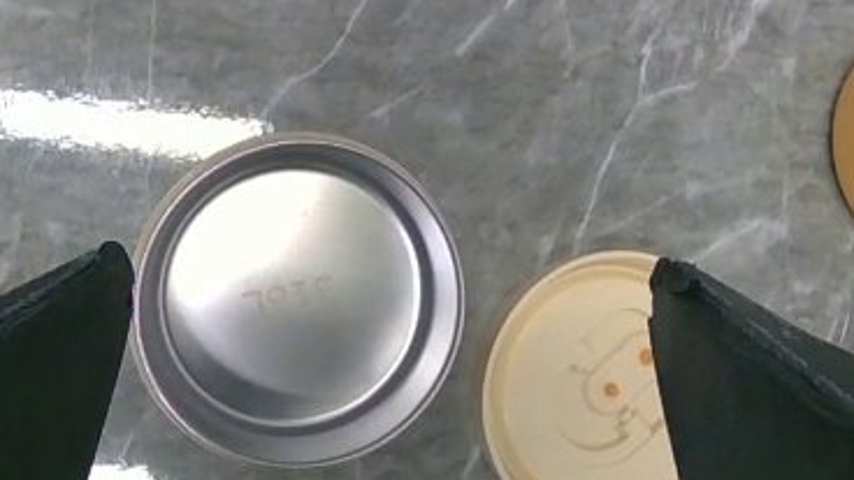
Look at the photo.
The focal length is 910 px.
Q: Say the depth of the steel bowl seen at (300, 274).
A: 34.6 centimetres
Q: Sideways distance, fingertips to the steel bowl seen at (300, 274)?
A: left 4.2 centimetres
